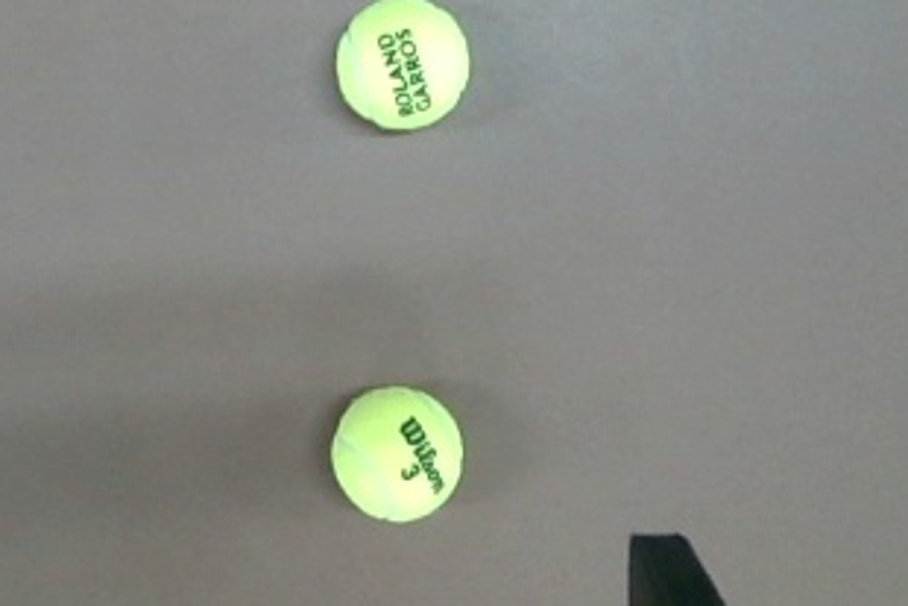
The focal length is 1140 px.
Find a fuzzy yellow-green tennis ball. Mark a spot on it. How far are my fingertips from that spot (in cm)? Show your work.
Where the fingertips would meet: pixel (295, 557), depth ~ 16.4 cm
Fuzzy yellow-green tennis ball: pixel (399, 440), depth ~ 56.4 cm
Ahead = object depth - fingertip depth = 56.4 - 16.4 = 40.0 cm
Right of the fingertips ~ 2.6 cm
Down from the fingertips ~ 8.7 cm
Total distance = sqrt(ahead**2 + right**2 + down**2) = sqrt(40.0**2 + 2.6**2 + 8.7**2) = 41.0 cm
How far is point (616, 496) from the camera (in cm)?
62.4
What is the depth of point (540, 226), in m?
0.62
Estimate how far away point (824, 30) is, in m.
0.61
